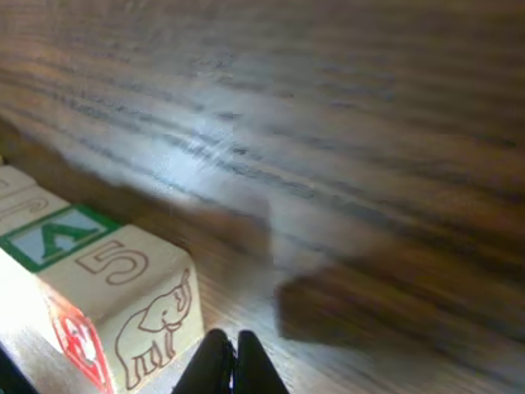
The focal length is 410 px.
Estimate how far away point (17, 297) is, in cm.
13.1
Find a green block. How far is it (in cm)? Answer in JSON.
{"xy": [46, 240], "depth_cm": 12.2}
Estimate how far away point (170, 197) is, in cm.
10.4
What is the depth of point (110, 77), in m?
0.10
